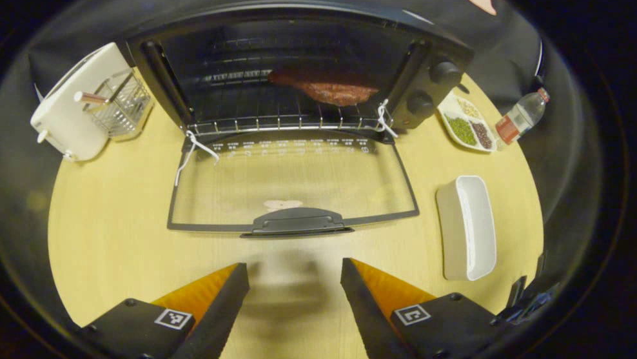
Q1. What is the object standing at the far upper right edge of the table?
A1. It is a clear plastic bottle with a red cap and a red and white label.

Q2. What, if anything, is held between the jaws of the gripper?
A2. Nothing; the jaws are empty.

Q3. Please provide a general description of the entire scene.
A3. A black toaster oven stands open on a light wooden table, with a reddish item on the rack inside. A white appliance and a wire basket are on the left, while a divided dish of small colourful items, a plastic bottle and an empty white container are on the right. Two black and orange gripper jaws extend into view from the bottom.

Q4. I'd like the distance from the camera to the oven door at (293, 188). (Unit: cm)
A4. Its depth is about 24.7 centimetres.

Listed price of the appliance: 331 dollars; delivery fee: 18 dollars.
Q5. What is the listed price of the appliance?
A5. 331 dollars

